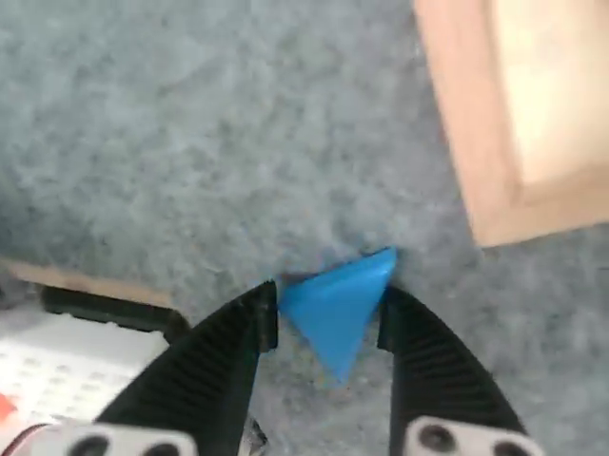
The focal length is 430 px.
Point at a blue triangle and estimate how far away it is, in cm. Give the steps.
Location: (330, 306)
Edge pixels: (295, 284), (370, 316)
Apparent span = √((370 − 295)² + (316 − 284)²) = 82 px
Physical span ≈ 2.2 cm
Depth = focal length × physical span ÷ apparent span = 430 × 2.2 ÷ 82 = 11.5 cm
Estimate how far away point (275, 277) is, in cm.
12.1
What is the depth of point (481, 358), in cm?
12.7
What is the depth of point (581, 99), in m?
0.084
